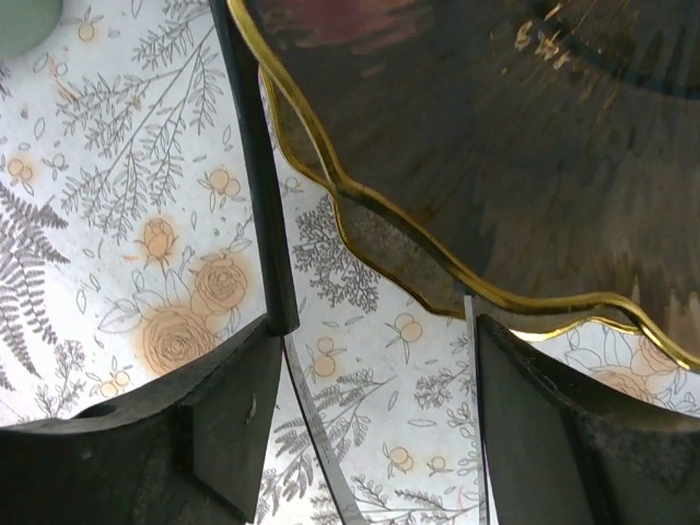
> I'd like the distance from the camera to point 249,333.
I'd estimate 12.6 cm.
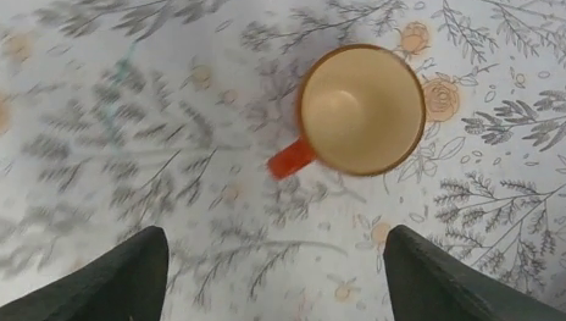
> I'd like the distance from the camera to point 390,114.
I'd estimate 26.3 cm.
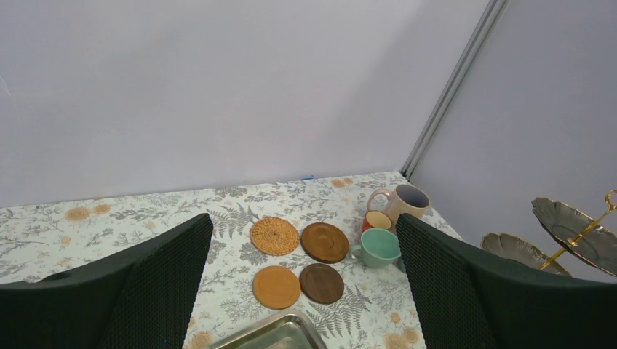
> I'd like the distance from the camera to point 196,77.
I'd estimate 57.7 cm.
